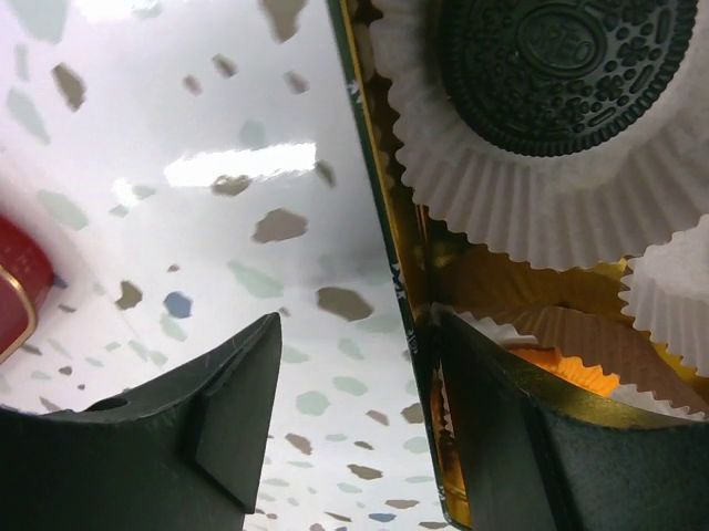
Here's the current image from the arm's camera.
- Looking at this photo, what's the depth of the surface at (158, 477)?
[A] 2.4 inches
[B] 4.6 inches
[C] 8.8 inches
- A
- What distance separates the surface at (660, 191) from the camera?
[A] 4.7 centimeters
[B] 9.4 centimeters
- B
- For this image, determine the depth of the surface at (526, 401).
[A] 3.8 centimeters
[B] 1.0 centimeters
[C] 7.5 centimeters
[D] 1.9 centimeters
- C
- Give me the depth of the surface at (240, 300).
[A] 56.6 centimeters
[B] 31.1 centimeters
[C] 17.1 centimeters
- C
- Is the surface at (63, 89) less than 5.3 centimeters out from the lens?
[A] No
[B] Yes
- A
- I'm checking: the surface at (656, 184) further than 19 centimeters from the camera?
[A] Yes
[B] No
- B
